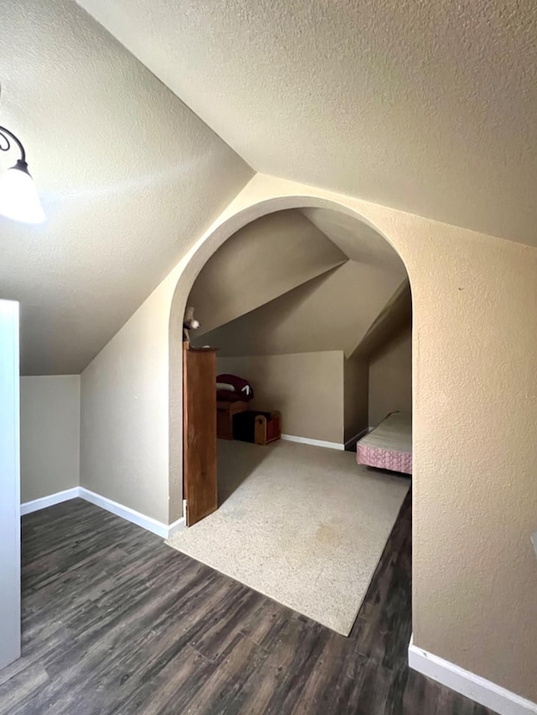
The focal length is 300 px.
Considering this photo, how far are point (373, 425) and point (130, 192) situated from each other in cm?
513

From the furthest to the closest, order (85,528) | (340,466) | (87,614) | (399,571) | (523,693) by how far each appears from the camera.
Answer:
(340,466) > (85,528) > (399,571) > (87,614) > (523,693)

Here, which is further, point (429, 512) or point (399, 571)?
point (399, 571)

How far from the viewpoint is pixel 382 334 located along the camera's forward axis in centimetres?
466

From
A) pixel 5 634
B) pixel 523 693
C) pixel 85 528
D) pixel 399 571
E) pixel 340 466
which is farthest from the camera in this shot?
pixel 340 466

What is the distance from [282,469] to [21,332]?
2829mm

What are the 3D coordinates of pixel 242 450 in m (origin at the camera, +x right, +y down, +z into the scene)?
(-0.36, 1.32, 4.28)

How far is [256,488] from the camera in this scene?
3.07m

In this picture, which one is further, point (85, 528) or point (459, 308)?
point (85, 528)

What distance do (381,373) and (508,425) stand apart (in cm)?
436

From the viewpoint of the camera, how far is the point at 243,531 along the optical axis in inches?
91.2

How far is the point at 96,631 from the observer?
1.48 m

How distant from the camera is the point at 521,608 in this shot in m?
1.11

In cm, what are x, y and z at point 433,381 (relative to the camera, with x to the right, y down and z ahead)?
(68, 10, 125)

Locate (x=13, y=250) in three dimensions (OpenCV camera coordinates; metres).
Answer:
(-1.24, -0.52, 1.49)

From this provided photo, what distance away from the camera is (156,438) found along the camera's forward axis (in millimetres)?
2264

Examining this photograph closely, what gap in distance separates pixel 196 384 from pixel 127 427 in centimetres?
71

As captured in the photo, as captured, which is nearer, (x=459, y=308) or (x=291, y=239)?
(x=459, y=308)

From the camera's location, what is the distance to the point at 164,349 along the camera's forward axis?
2215mm

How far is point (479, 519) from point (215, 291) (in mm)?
2308

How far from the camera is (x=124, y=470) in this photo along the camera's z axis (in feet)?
8.25

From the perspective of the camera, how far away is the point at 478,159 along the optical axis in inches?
27.3

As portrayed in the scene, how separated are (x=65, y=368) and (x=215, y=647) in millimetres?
2378
